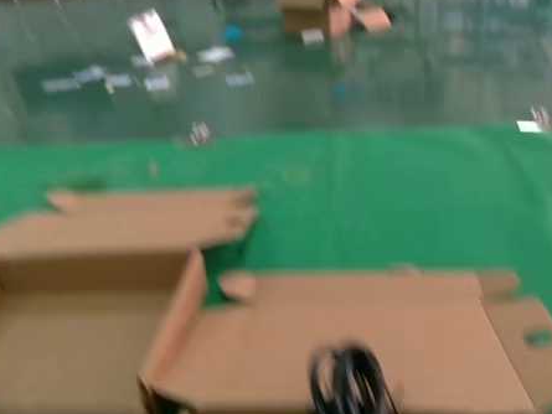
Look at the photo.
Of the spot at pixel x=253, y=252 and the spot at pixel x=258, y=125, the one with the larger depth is the spot at pixel x=258, y=125.
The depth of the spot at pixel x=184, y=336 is 0.438 metres.
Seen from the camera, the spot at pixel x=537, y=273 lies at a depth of 0.495 metres.
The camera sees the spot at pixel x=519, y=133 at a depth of 0.786 metres.
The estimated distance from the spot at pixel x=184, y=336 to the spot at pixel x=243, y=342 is 0.058 metres.
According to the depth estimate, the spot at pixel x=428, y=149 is 0.768 metres from the camera.
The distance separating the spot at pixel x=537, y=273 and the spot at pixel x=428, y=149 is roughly 0.319 metres.
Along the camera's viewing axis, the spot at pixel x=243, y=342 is 0.419 metres out.
